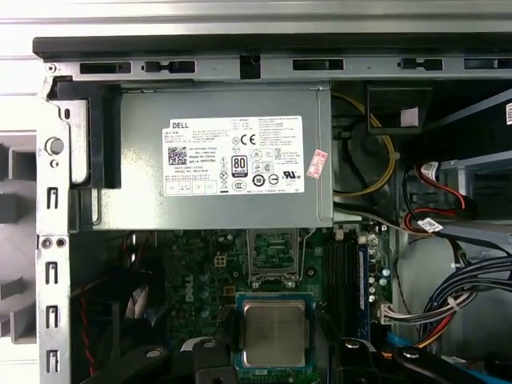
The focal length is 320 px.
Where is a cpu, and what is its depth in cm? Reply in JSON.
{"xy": [274, 333], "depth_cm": 15.1}
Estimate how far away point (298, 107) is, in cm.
17.6
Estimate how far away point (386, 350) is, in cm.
29.0
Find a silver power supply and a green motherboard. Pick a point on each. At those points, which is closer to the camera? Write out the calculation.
Silver power supply: at (224, 156), depth ≈ 17.5 cm
Green motherboard: at (201, 279), depth ≈ 30.8 cm
Compare the depths: 17.5 < 30.8
Answer: silver power supply
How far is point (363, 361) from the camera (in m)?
0.103
